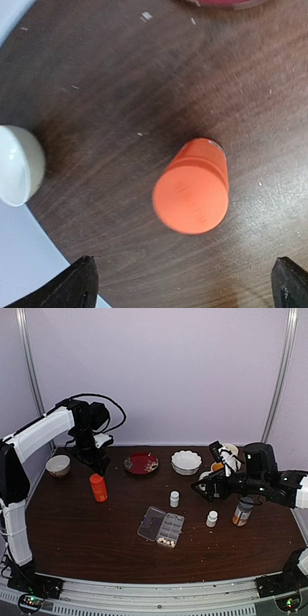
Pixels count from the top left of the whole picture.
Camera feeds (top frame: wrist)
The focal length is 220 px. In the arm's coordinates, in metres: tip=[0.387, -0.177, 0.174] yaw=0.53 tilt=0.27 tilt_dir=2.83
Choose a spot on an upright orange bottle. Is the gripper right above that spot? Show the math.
Upright orange bottle: at (191, 189)
Where the gripper would land: (200, 218)
Error right in the image: about -0.006 m
Error up in the image: about 0.022 m
Image right, in the arm's axes = (cos(yaw), sin(yaw)) = (cos(0.53), sin(0.53)) = (0.863, 0.506)
Image up, in the arm's axes = (-sin(yaw), cos(yaw)) = (-0.506, 0.863)
Move = error right * image right + error up * image up = -0.006 * (0.863, 0.506) + 0.022 * (-0.506, 0.863) = (-0.016, 0.016) m
Goal = tip + move = (0.387, -0.177) + (-0.016, 0.016) = (0.371, -0.161) m
Length of the move = sqrt((-0.016)^2 + 0.016^2) = 0.023 m
Lined up (within 0.02 m)? 0.023 >= 0.02, so no
